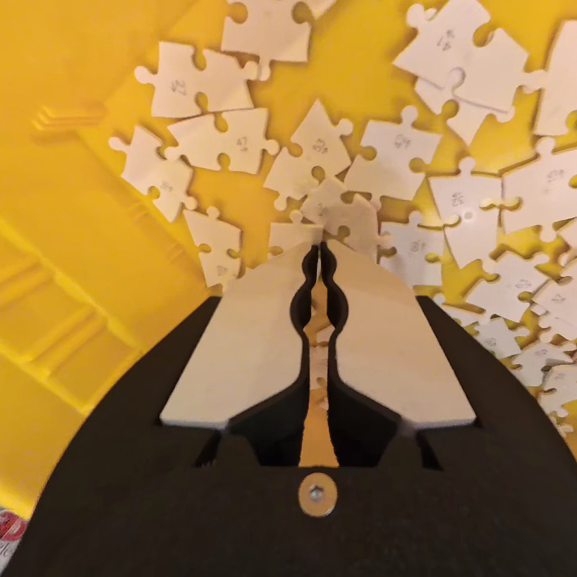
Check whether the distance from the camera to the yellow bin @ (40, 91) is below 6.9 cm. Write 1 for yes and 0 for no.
0
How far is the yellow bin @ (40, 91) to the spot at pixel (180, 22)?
4.9 cm.
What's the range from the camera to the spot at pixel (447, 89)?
9.8 cm.
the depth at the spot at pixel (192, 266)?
16.5 cm.
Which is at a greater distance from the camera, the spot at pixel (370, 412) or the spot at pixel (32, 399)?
The spot at pixel (32, 399).
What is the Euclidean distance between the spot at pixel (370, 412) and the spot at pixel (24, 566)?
5.7 cm.
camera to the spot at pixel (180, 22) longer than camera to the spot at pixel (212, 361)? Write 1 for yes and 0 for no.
1
